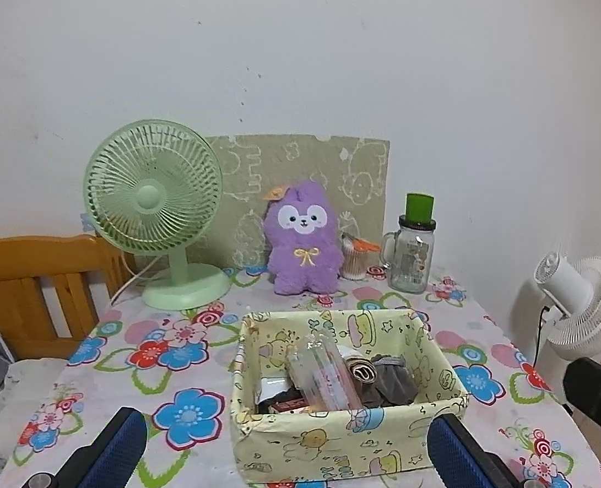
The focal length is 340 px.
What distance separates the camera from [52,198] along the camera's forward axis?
0.631 m

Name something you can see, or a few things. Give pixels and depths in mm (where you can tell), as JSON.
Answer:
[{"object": "glass jar", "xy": [411, 254]}, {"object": "purple plush toy", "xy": [304, 243], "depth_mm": 601}, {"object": "yellow fabric bin", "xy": [337, 441], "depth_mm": 222}, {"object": "green desk fan", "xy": [154, 210], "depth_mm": 451}, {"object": "clear pink-printed packet", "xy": [326, 378]}]

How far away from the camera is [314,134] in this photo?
66.0cm

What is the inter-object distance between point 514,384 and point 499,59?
70.4 cm

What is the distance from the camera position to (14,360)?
26.19 inches

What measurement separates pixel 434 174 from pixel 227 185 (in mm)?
441

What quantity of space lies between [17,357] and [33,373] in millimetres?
401

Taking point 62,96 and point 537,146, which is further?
point 537,146

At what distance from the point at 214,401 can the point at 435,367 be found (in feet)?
0.803

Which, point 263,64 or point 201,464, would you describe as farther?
point 263,64

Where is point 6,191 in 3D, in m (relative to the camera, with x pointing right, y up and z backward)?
(-0.717, 0.181, -0.604)

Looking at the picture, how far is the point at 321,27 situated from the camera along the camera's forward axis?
587mm

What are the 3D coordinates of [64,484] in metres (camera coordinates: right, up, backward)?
(-0.058, -0.055, -0.051)

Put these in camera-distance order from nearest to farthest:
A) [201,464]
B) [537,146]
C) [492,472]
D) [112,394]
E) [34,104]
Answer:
[492,472]
[201,464]
[112,394]
[34,104]
[537,146]

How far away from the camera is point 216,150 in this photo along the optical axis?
654 mm

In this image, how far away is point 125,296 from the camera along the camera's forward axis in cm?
59.7

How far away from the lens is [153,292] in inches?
22.57

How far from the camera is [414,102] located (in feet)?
2.127
